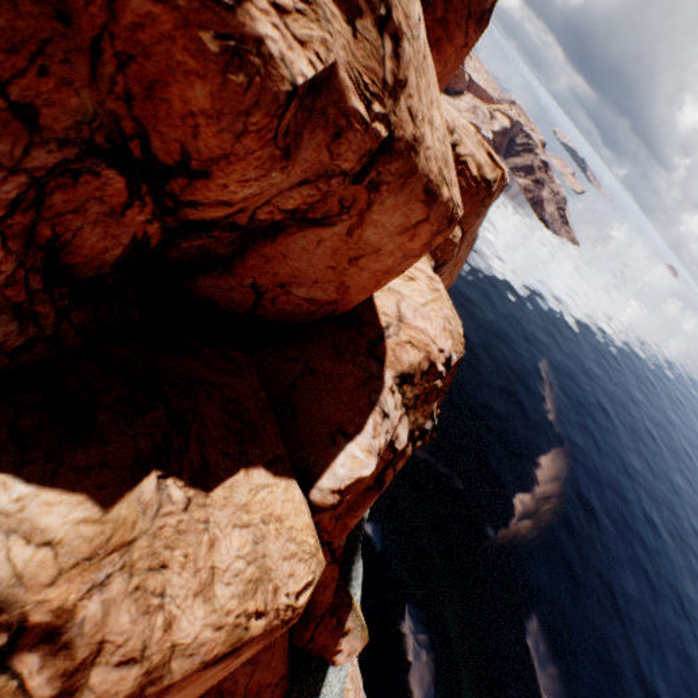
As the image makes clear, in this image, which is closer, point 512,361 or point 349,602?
point 349,602

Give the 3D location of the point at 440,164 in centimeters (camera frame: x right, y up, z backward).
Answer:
(350, 699, -1599)

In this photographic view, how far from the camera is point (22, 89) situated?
740 centimetres

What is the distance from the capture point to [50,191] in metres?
8.58

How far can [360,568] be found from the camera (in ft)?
105

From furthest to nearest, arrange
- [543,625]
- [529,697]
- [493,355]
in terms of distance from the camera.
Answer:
1. [493,355]
2. [543,625]
3. [529,697]

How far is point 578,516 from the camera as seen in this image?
177 ft

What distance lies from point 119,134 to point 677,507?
99871 mm

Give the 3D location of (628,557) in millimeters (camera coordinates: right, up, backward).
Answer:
(37931, -28194, -56616)

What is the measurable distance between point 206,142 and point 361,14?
5.68 meters

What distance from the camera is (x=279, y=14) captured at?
28.4 feet

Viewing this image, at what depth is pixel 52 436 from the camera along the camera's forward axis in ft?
30.3

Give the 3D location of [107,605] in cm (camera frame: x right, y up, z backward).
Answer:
(-489, -522, -932)

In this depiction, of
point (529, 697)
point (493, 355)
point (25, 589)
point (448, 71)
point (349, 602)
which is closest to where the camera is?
point (25, 589)

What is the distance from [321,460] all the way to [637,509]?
2762 inches

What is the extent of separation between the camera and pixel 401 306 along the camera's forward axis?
76.9 ft

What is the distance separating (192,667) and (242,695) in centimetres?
1108

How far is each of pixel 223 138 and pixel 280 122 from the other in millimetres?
1363

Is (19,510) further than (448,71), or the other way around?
(448,71)

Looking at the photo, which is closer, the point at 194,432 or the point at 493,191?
the point at 194,432

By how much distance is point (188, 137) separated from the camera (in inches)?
348

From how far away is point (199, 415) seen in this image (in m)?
12.3

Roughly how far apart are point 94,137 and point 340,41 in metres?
5.94
